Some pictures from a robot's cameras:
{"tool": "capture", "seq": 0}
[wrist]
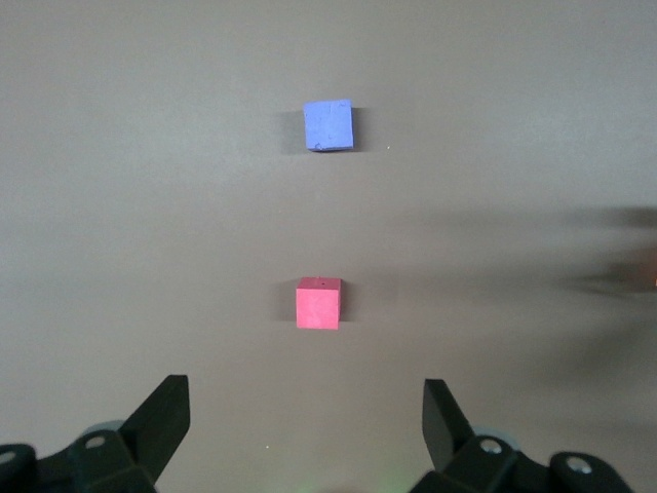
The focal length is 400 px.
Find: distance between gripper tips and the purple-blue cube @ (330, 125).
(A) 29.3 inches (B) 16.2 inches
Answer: (B) 16.2 inches
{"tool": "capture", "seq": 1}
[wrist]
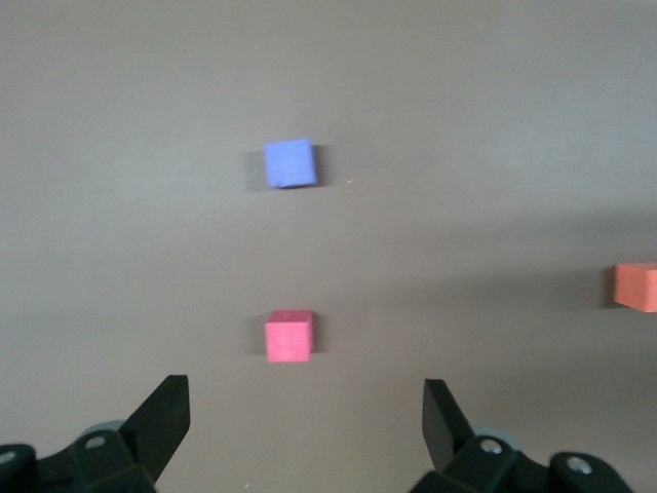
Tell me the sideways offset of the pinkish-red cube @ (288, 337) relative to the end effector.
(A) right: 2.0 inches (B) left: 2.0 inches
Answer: (B) left: 2.0 inches
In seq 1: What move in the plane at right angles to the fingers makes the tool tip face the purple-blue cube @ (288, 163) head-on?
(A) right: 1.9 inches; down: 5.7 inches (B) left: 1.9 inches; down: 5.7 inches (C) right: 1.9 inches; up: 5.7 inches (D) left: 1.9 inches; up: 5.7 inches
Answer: (D) left: 1.9 inches; up: 5.7 inches
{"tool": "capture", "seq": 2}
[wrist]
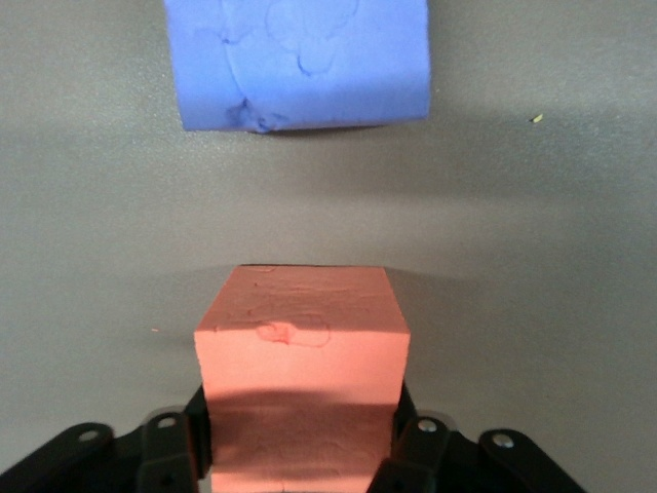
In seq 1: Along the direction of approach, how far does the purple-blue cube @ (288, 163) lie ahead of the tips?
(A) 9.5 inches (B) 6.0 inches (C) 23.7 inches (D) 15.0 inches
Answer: (D) 15.0 inches
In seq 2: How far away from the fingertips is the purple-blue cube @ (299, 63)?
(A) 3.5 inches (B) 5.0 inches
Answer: (B) 5.0 inches
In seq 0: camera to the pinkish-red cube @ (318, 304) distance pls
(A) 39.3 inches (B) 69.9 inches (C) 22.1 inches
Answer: (C) 22.1 inches
